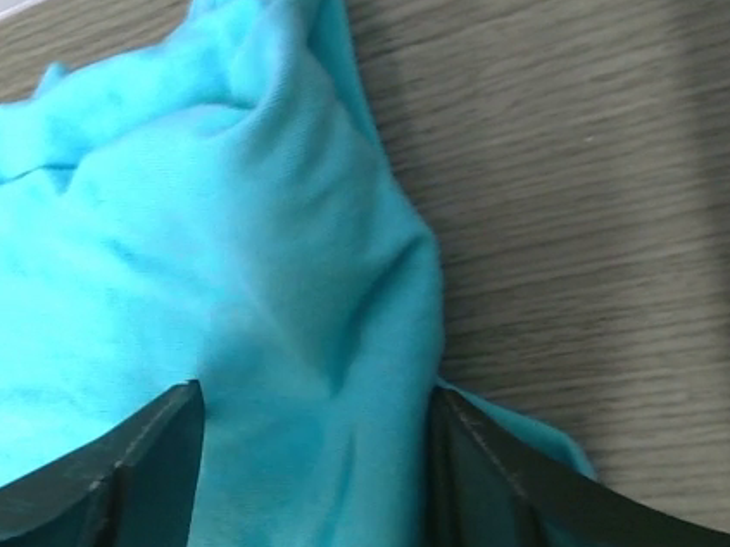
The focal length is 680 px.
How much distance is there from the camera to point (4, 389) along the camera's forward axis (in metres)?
0.154

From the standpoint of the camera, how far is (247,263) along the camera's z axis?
0.427 feet

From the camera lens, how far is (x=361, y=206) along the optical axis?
0.134 m

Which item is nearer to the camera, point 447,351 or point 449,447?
point 449,447

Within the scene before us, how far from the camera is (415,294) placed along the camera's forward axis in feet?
0.446

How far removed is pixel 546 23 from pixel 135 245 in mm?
96

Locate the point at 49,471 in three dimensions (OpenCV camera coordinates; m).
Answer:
(-0.044, 0.028, 0.090)

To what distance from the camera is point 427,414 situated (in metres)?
0.134

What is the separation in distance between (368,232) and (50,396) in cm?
8.3

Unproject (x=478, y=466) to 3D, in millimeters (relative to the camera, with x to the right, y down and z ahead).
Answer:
(17, 29, 102)

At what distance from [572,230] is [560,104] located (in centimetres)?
2.6

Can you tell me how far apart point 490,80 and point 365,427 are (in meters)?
0.077

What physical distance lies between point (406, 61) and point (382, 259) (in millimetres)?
47

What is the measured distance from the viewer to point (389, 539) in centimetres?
12.6

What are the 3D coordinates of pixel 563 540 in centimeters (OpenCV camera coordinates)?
(1.9, 2.6, 6.5)

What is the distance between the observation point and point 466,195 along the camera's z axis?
148mm

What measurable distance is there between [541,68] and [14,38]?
140 millimetres

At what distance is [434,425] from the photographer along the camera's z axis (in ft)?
0.438

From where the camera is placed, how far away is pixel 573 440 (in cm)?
13.9
